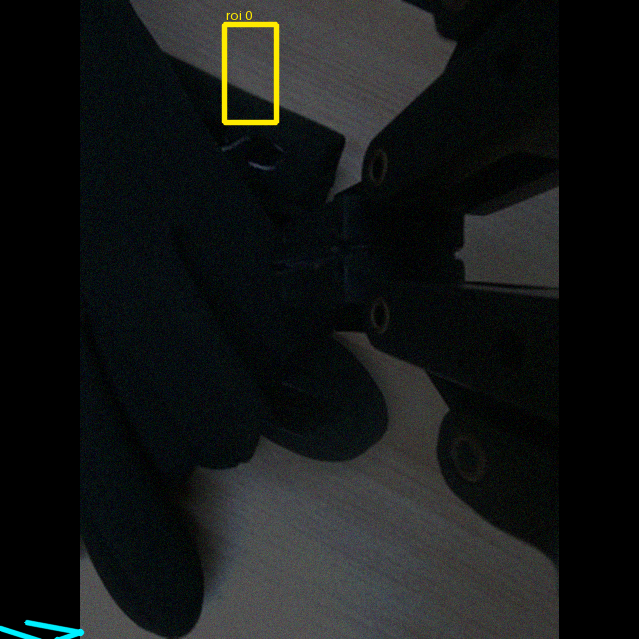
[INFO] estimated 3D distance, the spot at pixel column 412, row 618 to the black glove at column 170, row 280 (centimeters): 10.7
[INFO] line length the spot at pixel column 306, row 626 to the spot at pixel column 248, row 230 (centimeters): 10.2
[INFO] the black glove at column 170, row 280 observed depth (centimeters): 10.7
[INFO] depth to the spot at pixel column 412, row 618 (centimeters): 11.6
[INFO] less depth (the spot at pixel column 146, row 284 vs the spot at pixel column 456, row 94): spot at pixel column 456, row 94
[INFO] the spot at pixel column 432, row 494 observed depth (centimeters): 12.0
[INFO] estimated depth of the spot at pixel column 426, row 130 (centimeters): 6.2
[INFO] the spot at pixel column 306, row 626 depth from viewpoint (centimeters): 11.4
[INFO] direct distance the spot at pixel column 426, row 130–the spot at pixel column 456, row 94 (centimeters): 0.7
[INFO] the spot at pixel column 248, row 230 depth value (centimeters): 11.0
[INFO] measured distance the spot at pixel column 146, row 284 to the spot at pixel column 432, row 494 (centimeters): 9.4
